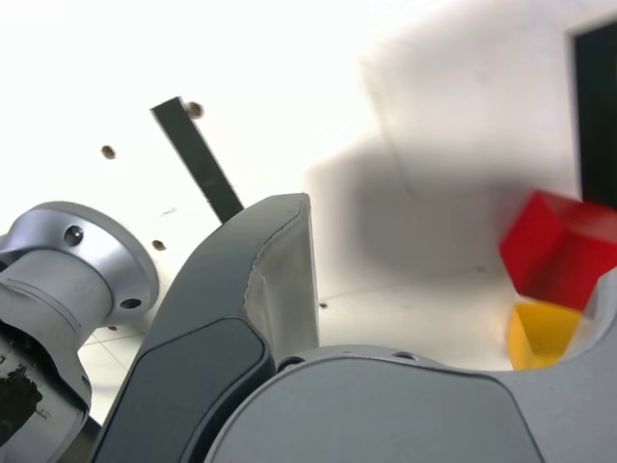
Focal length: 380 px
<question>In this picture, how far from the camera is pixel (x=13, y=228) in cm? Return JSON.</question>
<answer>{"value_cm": 24.6}</answer>
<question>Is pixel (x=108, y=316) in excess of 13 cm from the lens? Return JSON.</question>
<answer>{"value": true}</answer>
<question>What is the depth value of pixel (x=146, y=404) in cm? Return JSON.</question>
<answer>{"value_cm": 6.2}</answer>
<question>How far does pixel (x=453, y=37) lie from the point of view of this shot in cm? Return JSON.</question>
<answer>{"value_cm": 15.8}</answer>
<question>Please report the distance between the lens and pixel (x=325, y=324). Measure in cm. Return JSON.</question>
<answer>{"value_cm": 26.7}</answer>
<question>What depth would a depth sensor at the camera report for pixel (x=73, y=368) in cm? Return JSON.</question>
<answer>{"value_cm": 21.6}</answer>
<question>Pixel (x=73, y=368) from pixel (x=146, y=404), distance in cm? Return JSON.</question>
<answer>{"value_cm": 19.5}</answer>
